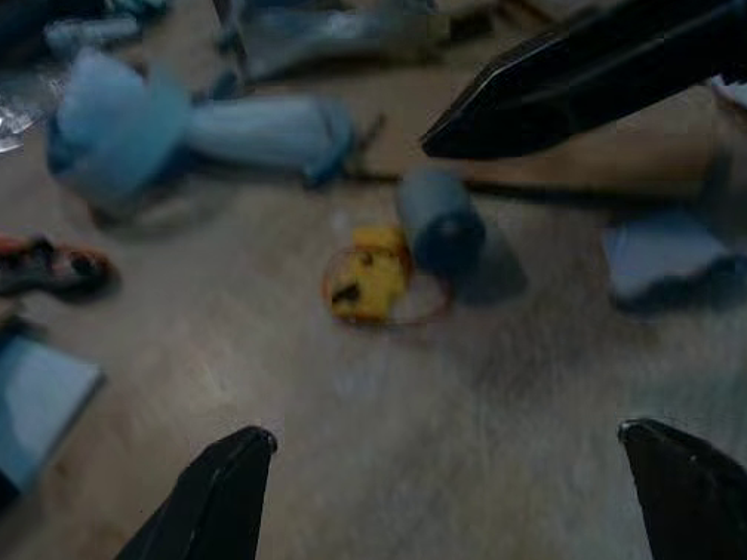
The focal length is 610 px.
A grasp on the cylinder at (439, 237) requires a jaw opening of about 27 millimeters.
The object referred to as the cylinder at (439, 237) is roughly 46 millimeters long.
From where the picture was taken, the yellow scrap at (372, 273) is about 241 millimeters away.
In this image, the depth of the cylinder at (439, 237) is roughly 223 millimeters.
